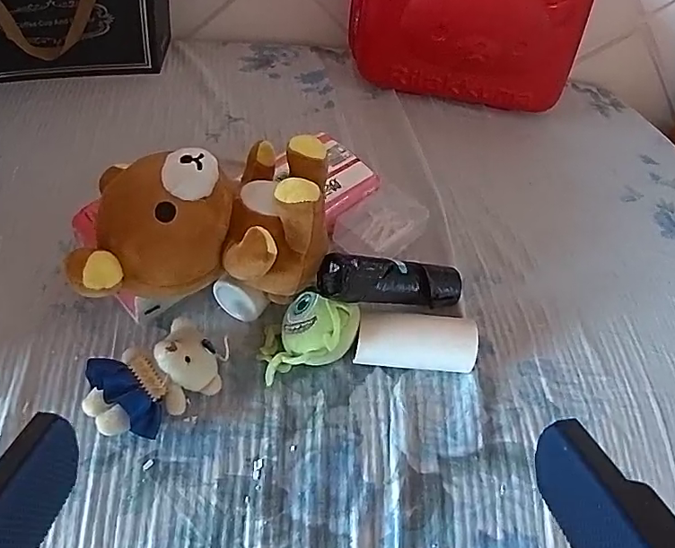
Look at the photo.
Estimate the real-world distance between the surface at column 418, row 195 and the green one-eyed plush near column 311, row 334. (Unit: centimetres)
approx. 25.0 cm
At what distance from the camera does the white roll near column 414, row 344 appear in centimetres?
approx. 43.8 cm
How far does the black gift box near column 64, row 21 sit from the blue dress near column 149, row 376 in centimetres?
approx. 50.4 cm
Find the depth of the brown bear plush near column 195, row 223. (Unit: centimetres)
approx. 37.0 cm
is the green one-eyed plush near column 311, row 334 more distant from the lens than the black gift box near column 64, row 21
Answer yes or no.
no
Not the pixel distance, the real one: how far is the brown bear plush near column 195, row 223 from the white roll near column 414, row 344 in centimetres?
approx. 19.6 cm
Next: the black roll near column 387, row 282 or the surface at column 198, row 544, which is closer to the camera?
the surface at column 198, row 544
